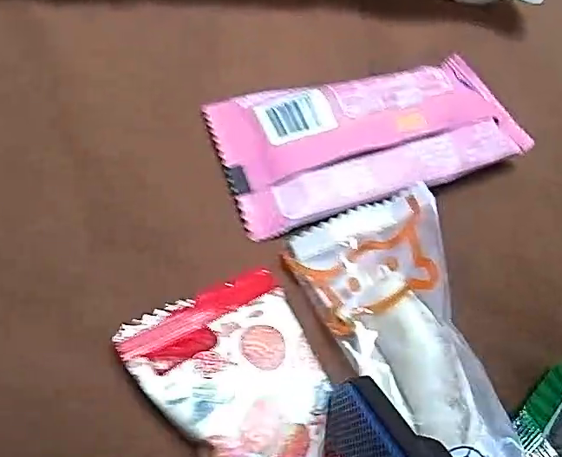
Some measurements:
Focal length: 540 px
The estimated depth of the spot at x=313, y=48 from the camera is 8 in.
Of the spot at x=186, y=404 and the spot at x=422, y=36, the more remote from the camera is the spot at x=422, y=36.
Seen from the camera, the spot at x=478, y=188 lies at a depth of 8 in.
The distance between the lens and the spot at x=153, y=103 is 7 in.
